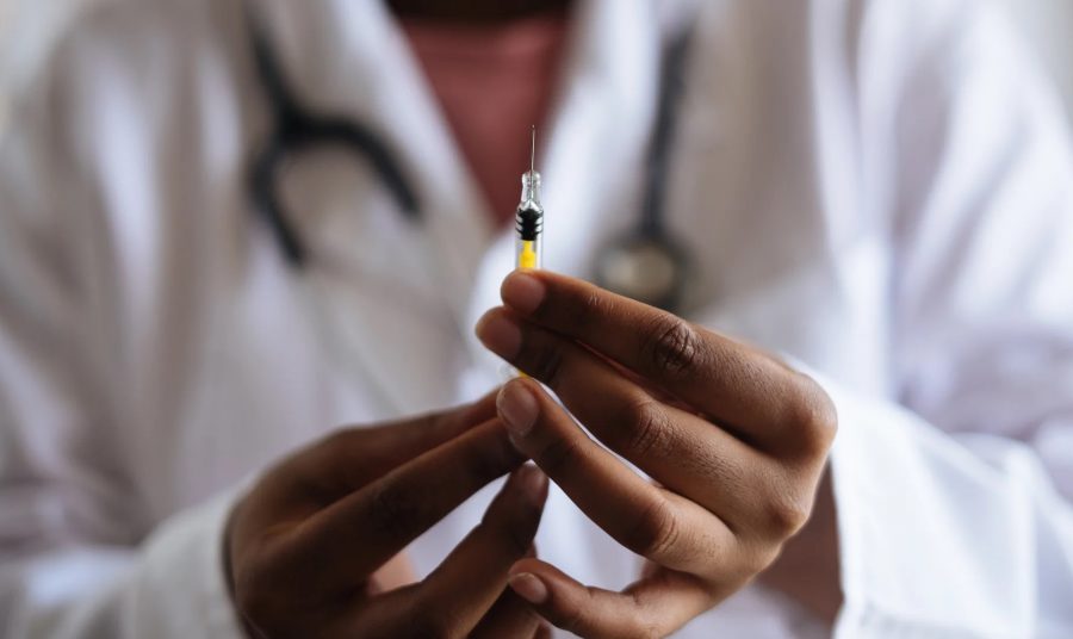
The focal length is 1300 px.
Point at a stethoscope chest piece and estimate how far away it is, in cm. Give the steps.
Position in the image: (644, 270)
Opposite edges: (596, 258), (687, 279)
Size in pixels = √((687 - 596)² + (279 - 258)²) = 93 px
Actual size ≈ 3.9 cm
Depth = focal length × actual size / size in pixels = 1300 × 3.9 / 93 = 54.5 cm
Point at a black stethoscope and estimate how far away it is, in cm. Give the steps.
Position in the image: (614, 264)
Opposite edges: (267, 142), (664, 217)
Size in pixels = √((664 - 267)² + (217 - 142)²) = 404 px
Actual size ≈ 17.4 cm
Depth = focal length × actual size / size in pixels = 1300 × 17.4 / 404 = 56.0 cm
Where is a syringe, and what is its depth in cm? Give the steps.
Position in the image: (529, 216)
Opposite edges: (528, 267), (533, 125)
Size in pixels = √((533 - 528)² + (267 - 125)²) = 142 px
Actual size ≈ 3.9 cm
Depth = focal length × actual size / size in pixels = 1300 × 3.9 / 142 = 35.7 cm
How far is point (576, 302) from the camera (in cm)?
34.7
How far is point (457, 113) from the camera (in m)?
0.588
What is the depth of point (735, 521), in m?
0.363
